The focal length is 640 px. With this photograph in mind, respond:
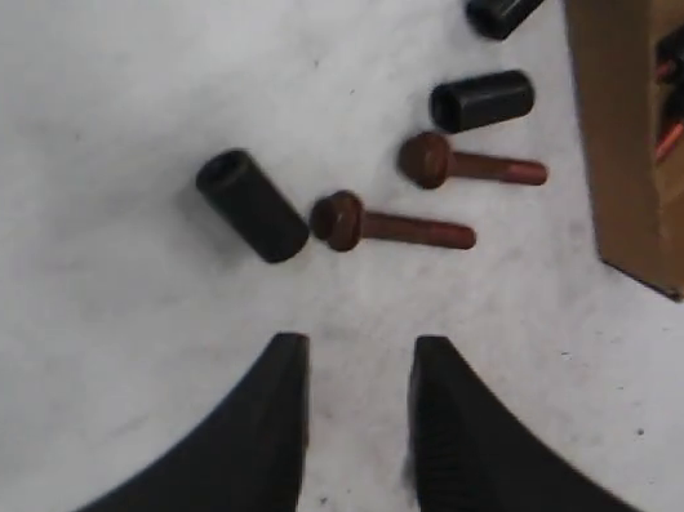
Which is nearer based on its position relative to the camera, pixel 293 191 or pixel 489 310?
pixel 293 191

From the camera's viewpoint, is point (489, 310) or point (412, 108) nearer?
point (412, 108)

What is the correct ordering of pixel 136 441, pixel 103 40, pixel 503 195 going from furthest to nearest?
pixel 503 195, pixel 136 441, pixel 103 40

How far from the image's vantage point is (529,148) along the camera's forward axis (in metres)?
0.236

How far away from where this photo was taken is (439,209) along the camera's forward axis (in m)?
0.224

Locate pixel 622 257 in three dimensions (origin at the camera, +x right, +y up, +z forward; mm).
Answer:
(119, 0, 270)

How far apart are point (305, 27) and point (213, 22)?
27 mm

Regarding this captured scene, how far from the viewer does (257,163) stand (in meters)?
0.183

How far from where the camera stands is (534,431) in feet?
0.989

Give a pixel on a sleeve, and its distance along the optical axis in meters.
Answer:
(252, 203), 0.170 meters

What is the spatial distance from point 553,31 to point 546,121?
0.033 m

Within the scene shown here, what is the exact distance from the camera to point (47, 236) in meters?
0.162

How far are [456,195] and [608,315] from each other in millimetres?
121

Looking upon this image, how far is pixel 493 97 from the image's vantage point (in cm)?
20.1

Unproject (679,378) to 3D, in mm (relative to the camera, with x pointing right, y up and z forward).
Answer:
(185, -67, 353)

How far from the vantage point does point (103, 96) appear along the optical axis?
0.515 ft

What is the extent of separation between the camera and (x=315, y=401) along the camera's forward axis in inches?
8.94

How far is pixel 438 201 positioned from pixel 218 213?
0.080 meters
